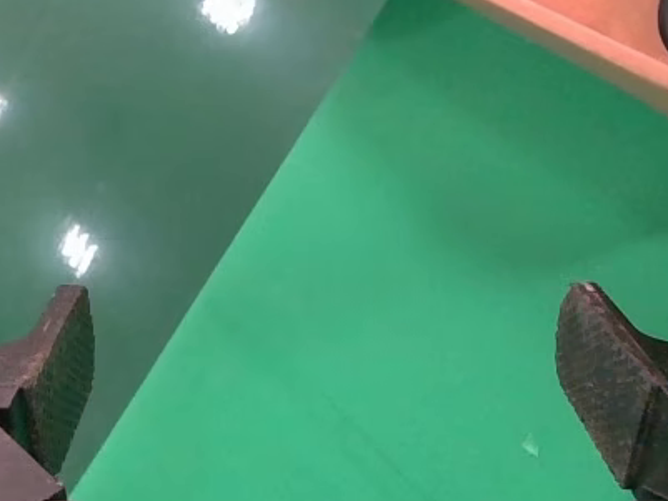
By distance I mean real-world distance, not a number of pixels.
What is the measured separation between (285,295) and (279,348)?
0.029 m

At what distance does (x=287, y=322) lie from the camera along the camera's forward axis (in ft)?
1.254

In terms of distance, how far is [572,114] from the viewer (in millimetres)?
313

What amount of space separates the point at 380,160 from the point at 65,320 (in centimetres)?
24.4

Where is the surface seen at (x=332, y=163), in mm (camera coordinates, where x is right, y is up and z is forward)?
(-2, 45, 377)

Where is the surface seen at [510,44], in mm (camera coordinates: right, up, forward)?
(78, 92, 331)

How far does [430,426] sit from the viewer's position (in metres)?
0.333

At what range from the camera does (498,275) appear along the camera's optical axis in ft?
1.061

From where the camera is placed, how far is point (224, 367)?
1.322 feet

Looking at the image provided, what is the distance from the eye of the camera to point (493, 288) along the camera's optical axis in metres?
0.324

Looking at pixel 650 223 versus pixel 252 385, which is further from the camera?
pixel 252 385

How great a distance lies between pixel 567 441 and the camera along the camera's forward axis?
301 mm

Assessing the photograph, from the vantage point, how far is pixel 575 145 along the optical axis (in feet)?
1.022

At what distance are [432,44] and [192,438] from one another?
0.251 m

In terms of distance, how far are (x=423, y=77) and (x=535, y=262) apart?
0.344 ft

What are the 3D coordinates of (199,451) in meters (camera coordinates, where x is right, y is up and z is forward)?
(-0.078, -0.115, 0.407)

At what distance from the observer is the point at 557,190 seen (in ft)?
1.029

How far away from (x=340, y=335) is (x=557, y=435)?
0.112 m

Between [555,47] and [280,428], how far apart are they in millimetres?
225
